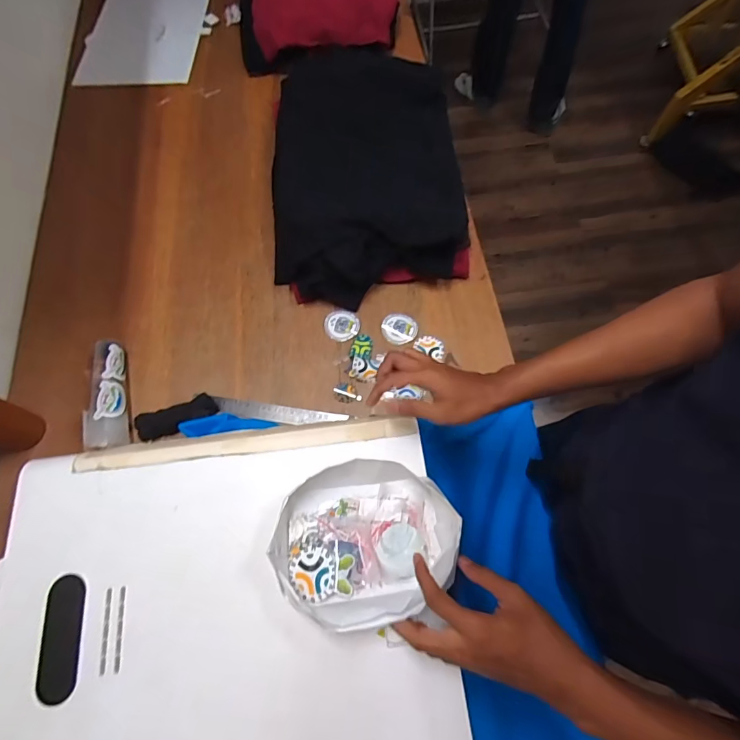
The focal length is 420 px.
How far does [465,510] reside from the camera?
0.705 metres

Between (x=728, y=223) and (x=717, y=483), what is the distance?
6.507 ft

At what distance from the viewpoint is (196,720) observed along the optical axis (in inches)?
17.12

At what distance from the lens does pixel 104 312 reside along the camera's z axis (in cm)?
81.2

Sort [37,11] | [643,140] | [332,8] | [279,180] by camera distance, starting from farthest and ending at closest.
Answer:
[643,140] → [37,11] → [332,8] → [279,180]

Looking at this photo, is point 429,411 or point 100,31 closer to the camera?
point 429,411

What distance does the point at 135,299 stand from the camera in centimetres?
81.7

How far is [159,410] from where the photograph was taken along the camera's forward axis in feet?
2.362

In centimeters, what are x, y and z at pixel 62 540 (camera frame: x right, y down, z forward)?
(-35.8, 19.8, 49.5)

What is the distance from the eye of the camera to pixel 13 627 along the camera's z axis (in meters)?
0.463

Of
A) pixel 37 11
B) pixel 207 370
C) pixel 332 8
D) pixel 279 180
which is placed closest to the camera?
pixel 207 370

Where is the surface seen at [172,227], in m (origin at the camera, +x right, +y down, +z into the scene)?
(-0.415, -0.298, 0.890)

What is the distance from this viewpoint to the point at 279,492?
0.522m

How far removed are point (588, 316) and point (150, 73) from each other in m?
1.621

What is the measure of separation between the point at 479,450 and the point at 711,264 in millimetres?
1550

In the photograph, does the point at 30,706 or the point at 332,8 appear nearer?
the point at 30,706

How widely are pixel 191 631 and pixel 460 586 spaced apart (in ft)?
0.978

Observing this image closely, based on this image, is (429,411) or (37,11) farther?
(37,11)

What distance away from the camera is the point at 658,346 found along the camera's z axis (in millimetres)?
418

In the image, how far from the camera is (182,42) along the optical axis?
114.6 cm

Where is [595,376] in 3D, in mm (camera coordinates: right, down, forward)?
(238, 7, 448)

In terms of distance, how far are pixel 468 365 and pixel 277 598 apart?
0.469 m

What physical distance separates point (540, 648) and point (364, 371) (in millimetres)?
458
